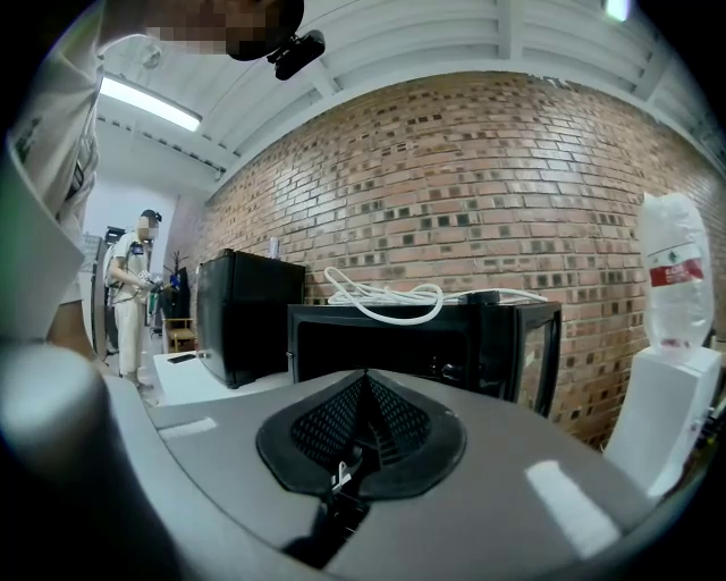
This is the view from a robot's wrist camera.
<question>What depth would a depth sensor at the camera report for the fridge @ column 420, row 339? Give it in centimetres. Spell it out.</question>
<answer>Twenty-nine centimetres</answer>
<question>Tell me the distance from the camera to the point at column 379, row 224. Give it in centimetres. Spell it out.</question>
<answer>Seventy centimetres</answer>
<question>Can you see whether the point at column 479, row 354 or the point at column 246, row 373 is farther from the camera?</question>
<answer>The point at column 246, row 373</answer>
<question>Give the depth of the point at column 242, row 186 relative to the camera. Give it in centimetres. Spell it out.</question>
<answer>One hundred thirty-two centimetres</answer>
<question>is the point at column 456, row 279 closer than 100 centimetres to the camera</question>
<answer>Yes</answer>
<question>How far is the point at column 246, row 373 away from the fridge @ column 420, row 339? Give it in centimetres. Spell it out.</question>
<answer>Sixty-one centimetres</answer>
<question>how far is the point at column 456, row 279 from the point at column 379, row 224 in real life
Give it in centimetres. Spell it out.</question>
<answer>Thirty-eight centimetres</answer>
